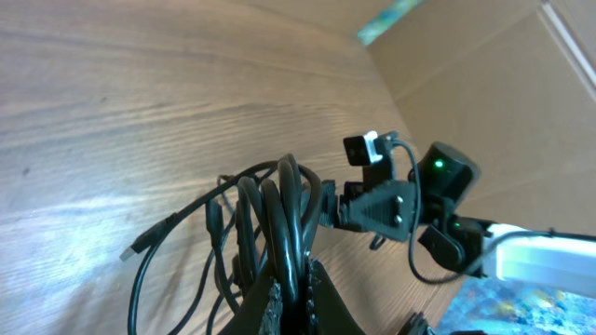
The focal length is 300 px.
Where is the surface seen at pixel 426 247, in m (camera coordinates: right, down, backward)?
(0.167, 0.104, -0.396)

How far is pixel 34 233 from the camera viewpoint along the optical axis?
0.926ft

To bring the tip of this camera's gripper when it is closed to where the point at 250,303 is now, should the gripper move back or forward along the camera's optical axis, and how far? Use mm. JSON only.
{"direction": "back", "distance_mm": 30}

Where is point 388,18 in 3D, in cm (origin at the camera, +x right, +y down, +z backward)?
(29.0, -48.4, -97.3)

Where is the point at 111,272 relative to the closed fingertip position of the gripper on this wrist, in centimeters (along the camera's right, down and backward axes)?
(-19.2, 7.4, -21.4)

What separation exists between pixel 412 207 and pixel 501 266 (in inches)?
5.68

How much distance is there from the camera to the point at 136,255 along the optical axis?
33.1 centimetres

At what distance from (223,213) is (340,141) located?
35.8 cm

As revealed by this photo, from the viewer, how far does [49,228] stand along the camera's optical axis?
290 millimetres

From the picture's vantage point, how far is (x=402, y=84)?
0.975 meters

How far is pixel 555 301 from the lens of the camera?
0.811 m

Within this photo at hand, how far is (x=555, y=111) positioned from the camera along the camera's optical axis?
73.8 cm

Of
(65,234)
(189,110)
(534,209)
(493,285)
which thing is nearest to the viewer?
(65,234)

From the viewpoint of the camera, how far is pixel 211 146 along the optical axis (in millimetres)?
453

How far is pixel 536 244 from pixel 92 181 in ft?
1.641

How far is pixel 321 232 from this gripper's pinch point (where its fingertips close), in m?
0.449

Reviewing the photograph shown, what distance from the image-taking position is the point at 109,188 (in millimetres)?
339

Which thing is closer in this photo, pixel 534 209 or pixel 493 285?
pixel 534 209

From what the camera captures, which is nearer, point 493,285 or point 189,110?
point 189,110

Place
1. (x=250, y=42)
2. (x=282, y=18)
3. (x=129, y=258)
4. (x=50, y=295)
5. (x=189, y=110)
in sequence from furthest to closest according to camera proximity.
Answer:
(x=282, y=18)
(x=250, y=42)
(x=189, y=110)
(x=129, y=258)
(x=50, y=295)

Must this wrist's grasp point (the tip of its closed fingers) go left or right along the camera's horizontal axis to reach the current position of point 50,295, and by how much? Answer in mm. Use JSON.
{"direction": "left", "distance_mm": 225}

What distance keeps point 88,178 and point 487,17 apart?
0.966 meters

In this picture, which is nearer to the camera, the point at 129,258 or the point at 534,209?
the point at 129,258

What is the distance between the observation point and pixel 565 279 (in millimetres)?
325

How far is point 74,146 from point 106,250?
0.399ft

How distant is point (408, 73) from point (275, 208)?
0.989 meters

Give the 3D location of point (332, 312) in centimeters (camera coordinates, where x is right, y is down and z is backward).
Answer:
(0.7, 3.0, -6.2)
